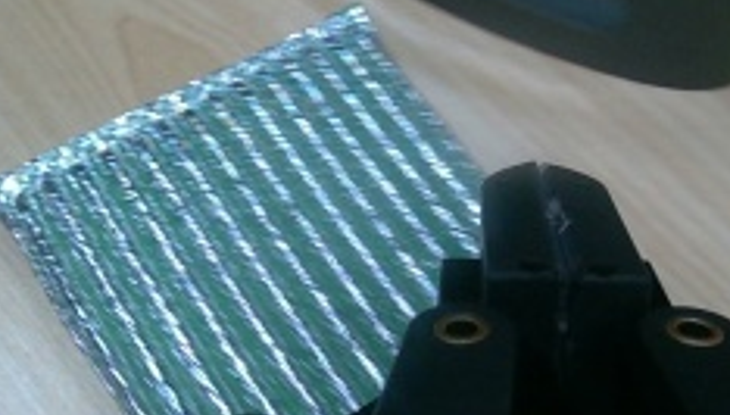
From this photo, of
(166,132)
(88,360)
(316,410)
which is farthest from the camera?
(166,132)

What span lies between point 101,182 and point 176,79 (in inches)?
1.26

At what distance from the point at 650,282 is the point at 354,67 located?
0.12 metres

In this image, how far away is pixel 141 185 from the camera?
16.2cm

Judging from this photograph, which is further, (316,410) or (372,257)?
(372,257)

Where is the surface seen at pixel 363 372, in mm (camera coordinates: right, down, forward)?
(0, 32, 134)

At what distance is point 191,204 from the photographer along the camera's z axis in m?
0.16

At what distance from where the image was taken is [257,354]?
14.4 cm

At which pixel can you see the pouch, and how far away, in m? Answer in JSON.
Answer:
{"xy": [263, 241], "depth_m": 0.156}

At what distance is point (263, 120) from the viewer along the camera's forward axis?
0.17 m

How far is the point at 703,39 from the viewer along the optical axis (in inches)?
6.15

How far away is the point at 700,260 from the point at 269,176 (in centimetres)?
10.3

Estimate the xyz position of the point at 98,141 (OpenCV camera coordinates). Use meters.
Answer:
(-0.061, -0.015, 0.168)

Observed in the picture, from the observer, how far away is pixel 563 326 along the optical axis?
0.08 meters

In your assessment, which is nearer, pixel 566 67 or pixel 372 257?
pixel 372 257

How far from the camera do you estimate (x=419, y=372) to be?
0.220ft

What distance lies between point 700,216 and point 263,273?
0.340 ft

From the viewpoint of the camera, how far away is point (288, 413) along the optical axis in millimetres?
124
